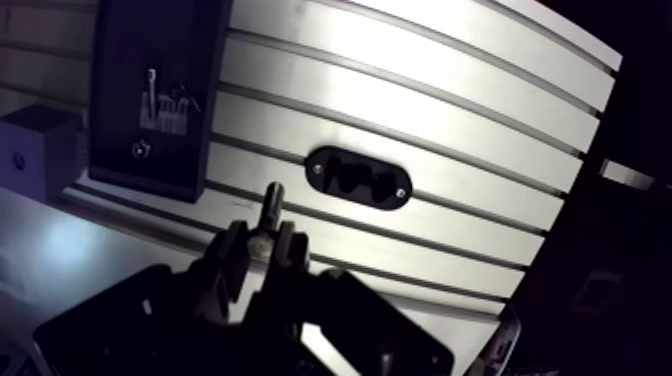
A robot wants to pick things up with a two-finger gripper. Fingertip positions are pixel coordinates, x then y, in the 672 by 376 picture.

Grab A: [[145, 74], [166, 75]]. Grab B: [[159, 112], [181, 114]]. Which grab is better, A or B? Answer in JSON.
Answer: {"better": "A", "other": "misses"}

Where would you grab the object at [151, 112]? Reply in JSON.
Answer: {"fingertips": [[140, 92], [168, 95]]}

